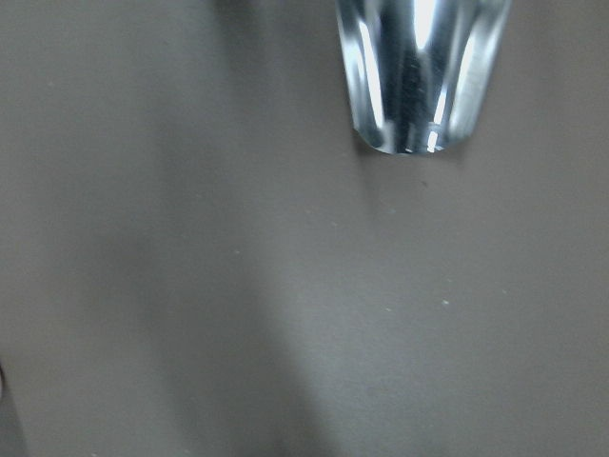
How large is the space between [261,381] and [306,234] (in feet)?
0.348

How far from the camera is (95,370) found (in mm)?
302

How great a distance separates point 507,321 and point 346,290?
0.110 meters

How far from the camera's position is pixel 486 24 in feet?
0.825

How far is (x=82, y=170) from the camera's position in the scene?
0.940 feet

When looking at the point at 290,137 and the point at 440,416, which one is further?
the point at 440,416

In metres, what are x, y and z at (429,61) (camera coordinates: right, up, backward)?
(0.072, 0.096, -0.256)

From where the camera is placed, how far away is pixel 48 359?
30.1 centimetres

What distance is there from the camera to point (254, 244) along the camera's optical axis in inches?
11.46

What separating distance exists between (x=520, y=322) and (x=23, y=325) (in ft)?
1.103

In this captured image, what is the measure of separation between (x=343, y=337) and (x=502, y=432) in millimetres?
130

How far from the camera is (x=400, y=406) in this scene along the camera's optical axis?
0.303 m

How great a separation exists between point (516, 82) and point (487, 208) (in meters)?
0.081

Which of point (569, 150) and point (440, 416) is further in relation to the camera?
point (440, 416)

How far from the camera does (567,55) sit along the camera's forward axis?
0.901 ft

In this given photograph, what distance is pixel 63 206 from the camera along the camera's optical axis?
289mm

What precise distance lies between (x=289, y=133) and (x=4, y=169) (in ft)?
0.618

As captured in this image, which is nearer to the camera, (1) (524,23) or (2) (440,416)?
(1) (524,23)

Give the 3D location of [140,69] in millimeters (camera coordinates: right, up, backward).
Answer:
(-105, 100, -279)

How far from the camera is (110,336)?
29.9 centimetres

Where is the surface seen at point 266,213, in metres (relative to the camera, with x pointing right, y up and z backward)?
(-0.025, 0.009, -0.289)
